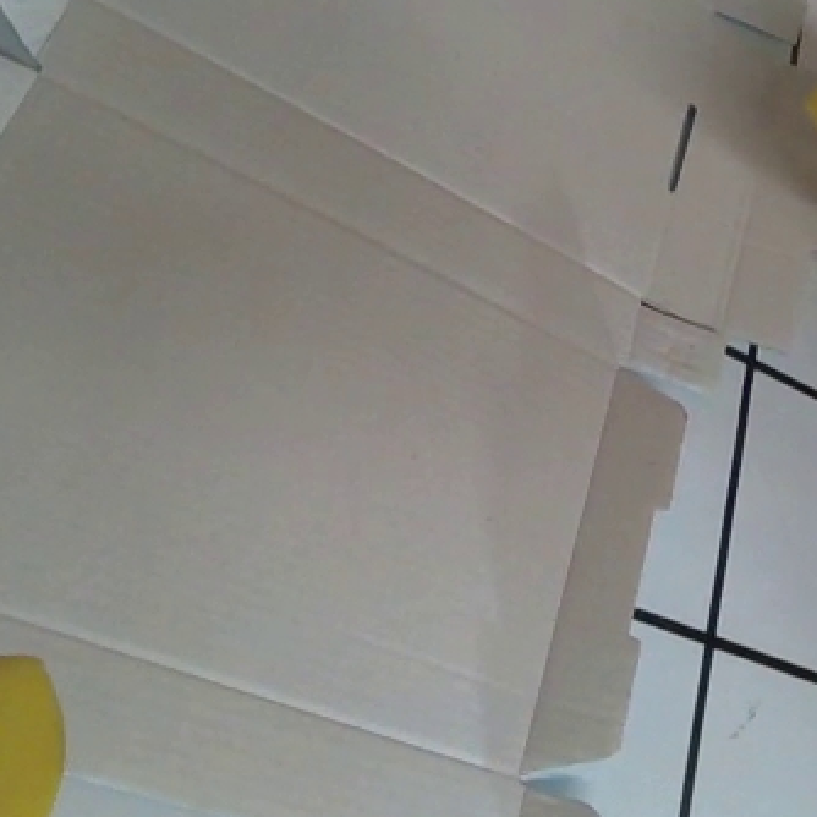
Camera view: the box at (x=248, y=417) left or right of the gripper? left
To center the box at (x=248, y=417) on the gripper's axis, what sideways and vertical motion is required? 74 millimeters to the left, 57 millimeters down
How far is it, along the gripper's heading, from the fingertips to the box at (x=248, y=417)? ~152 millimeters
